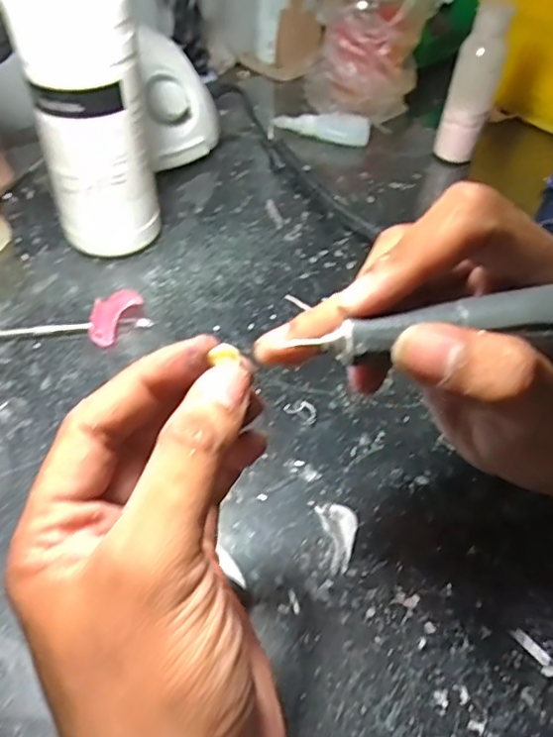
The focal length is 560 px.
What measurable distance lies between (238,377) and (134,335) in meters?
0.195

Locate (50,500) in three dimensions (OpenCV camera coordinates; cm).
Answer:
(-6.8, 4.0, 17.0)

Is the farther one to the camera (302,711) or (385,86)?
(385,86)

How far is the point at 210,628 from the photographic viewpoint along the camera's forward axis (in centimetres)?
14.4

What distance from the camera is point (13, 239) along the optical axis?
41.3 cm

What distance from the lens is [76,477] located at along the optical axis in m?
0.173

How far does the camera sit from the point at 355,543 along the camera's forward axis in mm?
273

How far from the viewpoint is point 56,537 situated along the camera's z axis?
166mm

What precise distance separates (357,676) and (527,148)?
534mm

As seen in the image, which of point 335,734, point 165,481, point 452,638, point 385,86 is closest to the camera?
point 165,481

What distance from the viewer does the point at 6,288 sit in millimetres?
382

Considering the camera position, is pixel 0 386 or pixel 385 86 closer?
pixel 0 386

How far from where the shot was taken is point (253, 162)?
0.504m

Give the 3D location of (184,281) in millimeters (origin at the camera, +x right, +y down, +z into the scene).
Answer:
(-64, -61, 393)

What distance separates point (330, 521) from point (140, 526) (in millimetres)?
150

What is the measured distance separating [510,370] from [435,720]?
6.33 inches

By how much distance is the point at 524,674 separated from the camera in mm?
239

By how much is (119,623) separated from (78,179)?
0.294 metres

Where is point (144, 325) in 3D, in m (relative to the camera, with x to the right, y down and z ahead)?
(-0.084, -0.027, 0.359)

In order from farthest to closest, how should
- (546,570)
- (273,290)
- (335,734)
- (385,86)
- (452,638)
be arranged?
1. (385,86)
2. (273,290)
3. (546,570)
4. (452,638)
5. (335,734)

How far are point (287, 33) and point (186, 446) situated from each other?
2.011 ft

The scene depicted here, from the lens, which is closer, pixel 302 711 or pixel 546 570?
pixel 302 711

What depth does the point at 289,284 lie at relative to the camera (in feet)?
1.302
